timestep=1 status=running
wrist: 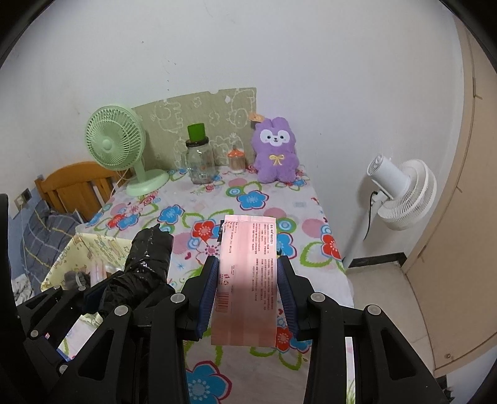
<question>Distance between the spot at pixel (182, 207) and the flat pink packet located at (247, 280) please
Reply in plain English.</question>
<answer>Roughly 431 mm.</answer>
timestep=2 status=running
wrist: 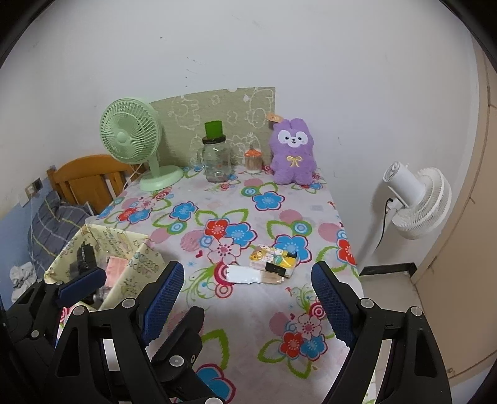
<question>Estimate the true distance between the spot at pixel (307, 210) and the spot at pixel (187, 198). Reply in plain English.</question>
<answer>Straight line: 329 mm.</answer>
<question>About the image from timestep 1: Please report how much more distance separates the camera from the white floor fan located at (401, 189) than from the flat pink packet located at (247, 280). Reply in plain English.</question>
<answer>Roughly 390 mm.</answer>
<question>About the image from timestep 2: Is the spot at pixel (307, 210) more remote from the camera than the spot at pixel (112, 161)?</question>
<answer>No</answer>
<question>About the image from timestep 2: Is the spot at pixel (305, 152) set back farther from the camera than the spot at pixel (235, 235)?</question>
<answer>Yes</answer>
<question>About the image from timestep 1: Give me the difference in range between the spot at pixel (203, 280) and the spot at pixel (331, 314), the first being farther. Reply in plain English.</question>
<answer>The spot at pixel (203, 280) sits 27 mm further back.</answer>
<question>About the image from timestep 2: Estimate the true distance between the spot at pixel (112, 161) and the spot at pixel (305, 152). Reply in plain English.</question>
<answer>About 819 mm.</answer>
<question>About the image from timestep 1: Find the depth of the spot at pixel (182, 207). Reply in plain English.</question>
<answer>Depth: 503 mm.</answer>
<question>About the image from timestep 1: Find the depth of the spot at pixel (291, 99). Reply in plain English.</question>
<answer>That's 549 mm.</answer>
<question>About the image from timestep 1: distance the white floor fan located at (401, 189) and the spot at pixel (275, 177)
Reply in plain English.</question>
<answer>Roughly 456 mm.</answer>
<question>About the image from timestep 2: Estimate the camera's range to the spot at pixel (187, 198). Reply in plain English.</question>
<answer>Looks like 533 mm.</answer>
